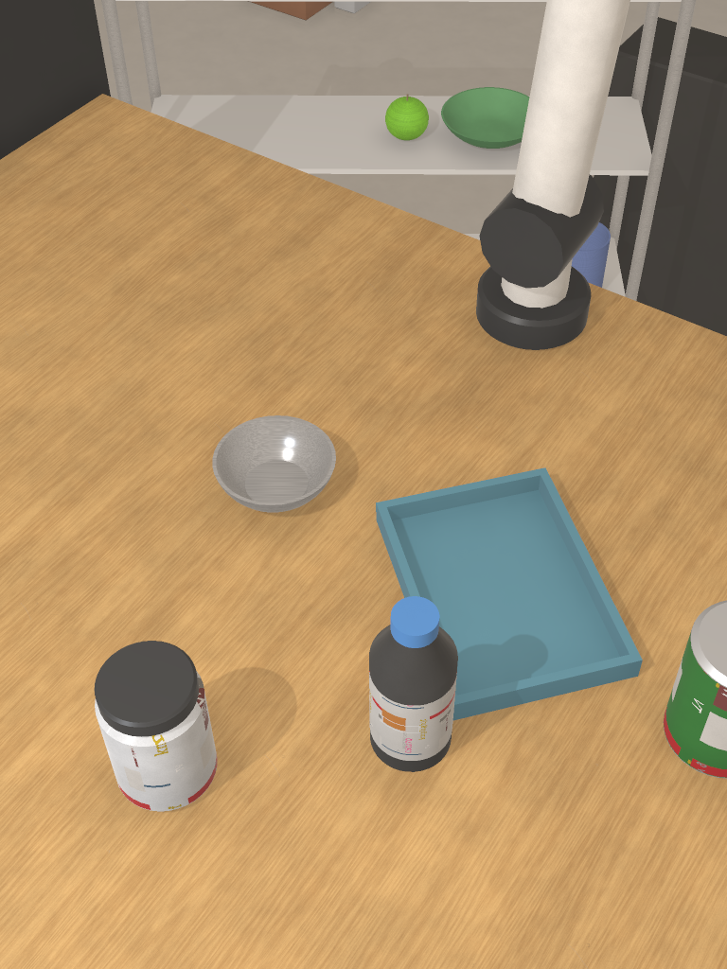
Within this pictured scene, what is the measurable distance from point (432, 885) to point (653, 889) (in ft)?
0.461

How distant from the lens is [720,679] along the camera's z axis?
76.1 centimetres

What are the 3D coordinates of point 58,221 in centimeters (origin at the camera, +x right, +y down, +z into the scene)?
(-31.5, -27.1, 126.8)

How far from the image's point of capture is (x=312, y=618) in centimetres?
92.7

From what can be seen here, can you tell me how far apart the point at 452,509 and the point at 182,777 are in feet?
1.064

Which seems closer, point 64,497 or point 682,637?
point 682,637

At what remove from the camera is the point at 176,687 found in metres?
0.758

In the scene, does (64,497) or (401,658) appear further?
(64,497)

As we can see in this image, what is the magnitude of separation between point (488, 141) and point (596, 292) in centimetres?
75.0

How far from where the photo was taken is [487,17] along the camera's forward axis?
3332mm

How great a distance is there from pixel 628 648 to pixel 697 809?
0.398 ft

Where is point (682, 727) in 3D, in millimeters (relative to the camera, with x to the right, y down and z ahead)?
(213, 162, 819)

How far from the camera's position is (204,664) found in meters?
0.900

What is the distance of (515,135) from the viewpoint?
192.2 cm

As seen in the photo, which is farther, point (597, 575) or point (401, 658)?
point (597, 575)

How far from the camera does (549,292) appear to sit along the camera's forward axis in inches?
43.46

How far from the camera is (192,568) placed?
0.960 metres
